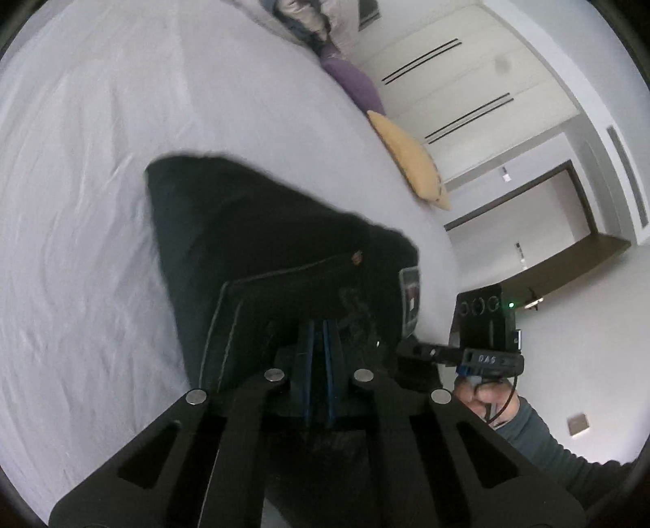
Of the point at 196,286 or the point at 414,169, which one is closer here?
the point at 196,286

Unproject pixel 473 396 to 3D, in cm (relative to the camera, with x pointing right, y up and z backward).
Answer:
(21.2, -17.9, -25.1)

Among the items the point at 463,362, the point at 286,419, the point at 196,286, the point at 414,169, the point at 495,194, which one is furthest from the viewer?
the point at 495,194

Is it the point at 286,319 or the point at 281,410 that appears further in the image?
the point at 286,319

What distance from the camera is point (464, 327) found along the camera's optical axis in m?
0.296

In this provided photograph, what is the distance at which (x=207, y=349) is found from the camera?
9.1 centimetres

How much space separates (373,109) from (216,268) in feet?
3.433

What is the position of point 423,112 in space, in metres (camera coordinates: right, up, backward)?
(0.986, 1.433, -1.821)

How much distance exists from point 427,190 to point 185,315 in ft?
3.031

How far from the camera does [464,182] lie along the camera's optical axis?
1.750 m

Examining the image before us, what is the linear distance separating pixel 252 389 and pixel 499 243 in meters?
2.230

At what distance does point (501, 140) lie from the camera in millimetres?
1517

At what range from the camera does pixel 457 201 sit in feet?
5.877

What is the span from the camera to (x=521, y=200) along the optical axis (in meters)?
1.483

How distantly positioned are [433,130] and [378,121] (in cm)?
140.0

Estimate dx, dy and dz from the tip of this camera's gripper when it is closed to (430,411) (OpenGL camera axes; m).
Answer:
(0.032, -0.007, 0.075)

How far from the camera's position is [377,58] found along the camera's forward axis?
1780 mm

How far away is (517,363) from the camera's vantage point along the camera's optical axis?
0.219m

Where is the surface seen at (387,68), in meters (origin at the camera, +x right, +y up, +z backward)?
(0.710, 2.024, -1.848)

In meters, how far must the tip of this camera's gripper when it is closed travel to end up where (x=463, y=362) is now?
0.215

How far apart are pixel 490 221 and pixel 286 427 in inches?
87.26

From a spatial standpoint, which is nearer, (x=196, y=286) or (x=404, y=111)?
(x=196, y=286)

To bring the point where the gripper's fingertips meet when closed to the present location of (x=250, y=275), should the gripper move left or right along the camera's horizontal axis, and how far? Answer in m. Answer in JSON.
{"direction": "left", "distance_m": 0.031}

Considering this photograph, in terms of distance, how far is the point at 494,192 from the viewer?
1601 mm

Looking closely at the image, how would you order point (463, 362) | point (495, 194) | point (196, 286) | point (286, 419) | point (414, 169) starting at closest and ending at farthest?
point (286, 419)
point (196, 286)
point (463, 362)
point (414, 169)
point (495, 194)

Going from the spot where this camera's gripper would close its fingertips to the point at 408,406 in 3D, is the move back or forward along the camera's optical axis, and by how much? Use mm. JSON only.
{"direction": "back", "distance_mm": 71}

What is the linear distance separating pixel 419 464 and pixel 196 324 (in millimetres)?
93
